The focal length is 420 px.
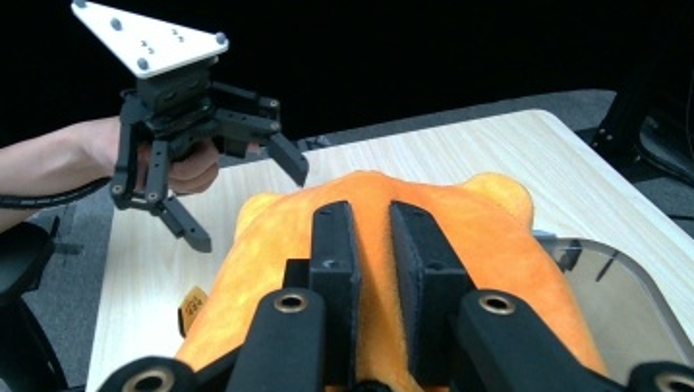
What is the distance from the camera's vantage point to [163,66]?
0.25 meters

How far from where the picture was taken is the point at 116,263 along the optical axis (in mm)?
434

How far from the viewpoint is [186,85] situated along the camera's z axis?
11.19 inches

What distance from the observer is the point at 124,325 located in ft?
1.25

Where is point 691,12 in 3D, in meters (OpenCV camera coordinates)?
(0.958, -0.512, 1.230)

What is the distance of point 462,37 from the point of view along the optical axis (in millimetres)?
1160

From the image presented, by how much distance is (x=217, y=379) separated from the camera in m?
0.06

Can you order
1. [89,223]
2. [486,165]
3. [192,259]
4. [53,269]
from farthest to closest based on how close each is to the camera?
[89,223]
[53,269]
[486,165]
[192,259]

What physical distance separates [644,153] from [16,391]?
1.82 metres

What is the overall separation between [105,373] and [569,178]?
53.8 cm

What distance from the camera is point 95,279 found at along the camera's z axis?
47.88 inches

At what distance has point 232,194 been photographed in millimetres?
508

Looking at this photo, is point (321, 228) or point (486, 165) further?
point (486, 165)

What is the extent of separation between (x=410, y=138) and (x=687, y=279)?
0.33 meters

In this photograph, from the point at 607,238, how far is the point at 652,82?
1.22m

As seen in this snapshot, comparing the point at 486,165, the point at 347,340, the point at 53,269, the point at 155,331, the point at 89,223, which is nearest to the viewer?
the point at 347,340

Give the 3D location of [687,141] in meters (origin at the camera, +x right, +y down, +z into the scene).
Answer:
(1.126, -0.179, 1.445)

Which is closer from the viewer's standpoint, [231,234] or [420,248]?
[420,248]

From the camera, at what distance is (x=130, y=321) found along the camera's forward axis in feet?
1.26

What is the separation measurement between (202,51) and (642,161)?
5.652ft

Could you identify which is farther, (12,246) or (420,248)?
(12,246)

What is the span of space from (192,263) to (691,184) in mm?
1677

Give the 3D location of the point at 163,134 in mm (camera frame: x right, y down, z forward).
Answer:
(-127, -43, 284)
